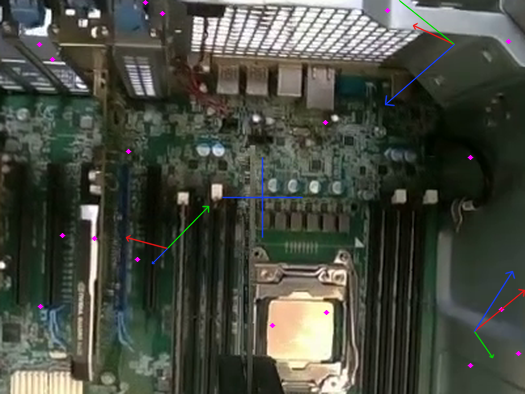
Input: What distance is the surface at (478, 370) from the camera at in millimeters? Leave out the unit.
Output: 303
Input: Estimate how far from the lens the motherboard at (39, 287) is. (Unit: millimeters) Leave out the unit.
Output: 310
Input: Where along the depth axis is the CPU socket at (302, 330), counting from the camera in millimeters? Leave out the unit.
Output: 330
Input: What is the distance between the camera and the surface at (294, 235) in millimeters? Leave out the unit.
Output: 336
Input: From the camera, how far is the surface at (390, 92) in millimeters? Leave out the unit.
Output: 345
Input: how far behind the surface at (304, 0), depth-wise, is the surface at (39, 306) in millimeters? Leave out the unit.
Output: 124
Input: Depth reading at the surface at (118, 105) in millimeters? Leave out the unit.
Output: 282
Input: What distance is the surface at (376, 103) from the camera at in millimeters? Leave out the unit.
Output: 347
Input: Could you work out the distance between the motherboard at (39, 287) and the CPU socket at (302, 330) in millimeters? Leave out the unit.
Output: 170
